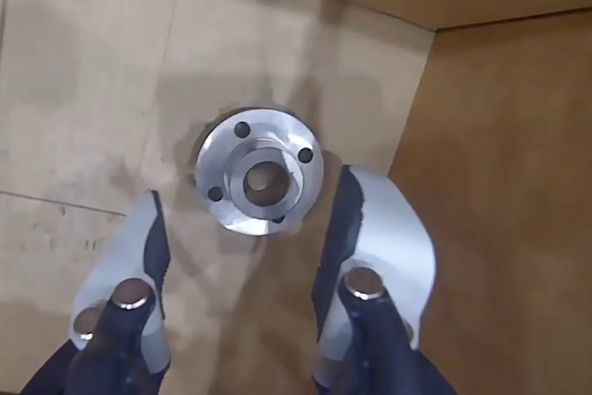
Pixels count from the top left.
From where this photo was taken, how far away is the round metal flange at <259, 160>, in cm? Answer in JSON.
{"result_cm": 15.3}
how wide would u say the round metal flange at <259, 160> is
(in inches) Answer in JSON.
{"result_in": 2.1}
